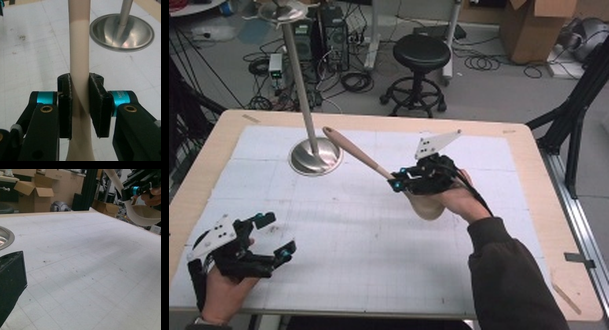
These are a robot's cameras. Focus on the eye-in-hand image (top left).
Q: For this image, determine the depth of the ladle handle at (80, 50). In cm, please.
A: Approximately 9.1 cm.
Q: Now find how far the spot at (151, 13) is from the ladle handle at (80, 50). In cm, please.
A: Approximately 43.1 cm.
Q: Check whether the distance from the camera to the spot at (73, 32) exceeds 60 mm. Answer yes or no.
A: Yes.
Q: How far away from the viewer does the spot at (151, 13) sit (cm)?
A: Approximately 43.3 cm.
